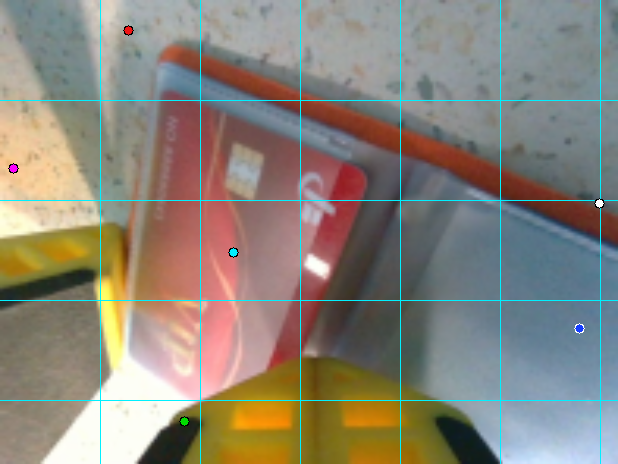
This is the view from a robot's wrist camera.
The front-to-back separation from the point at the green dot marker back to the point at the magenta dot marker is 7.5 cm.
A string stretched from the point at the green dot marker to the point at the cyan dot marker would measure 3.9 cm.
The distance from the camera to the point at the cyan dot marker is 9.1 cm.
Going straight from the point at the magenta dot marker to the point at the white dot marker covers 17.7 cm.
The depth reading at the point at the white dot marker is 6.8 cm.
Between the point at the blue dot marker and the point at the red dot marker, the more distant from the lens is the point at the red dot marker.
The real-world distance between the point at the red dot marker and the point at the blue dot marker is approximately 12.7 cm.
